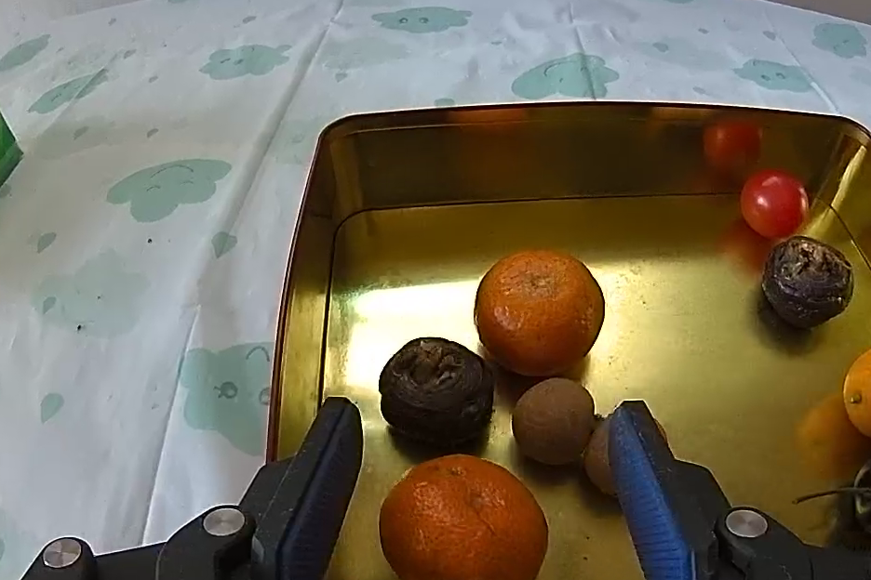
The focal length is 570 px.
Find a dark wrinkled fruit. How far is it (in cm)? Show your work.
Pixel: (435, 386)
Endpoints: (380, 374), (491, 409)
Size in pixels = sqrt((491 - 380)^2 + (409 - 374)^2) = 116 px
Real size ≈ 3.4 cm
Distance = focal length * real size / size in pixels = 570 * 3.4 / 116 = 16.7 cm
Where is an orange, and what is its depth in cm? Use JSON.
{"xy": [461, 528], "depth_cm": 12.0}
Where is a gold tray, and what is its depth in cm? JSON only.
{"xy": [414, 201], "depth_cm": 23.3}
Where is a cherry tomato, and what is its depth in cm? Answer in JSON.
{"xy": [776, 201], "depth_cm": 21.7}
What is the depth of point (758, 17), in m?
0.402
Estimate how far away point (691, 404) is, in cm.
18.1
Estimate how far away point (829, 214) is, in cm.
24.3
